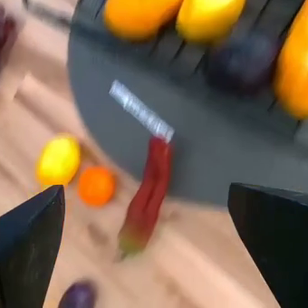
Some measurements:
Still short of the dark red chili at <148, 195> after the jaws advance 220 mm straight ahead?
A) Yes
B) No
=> B) No
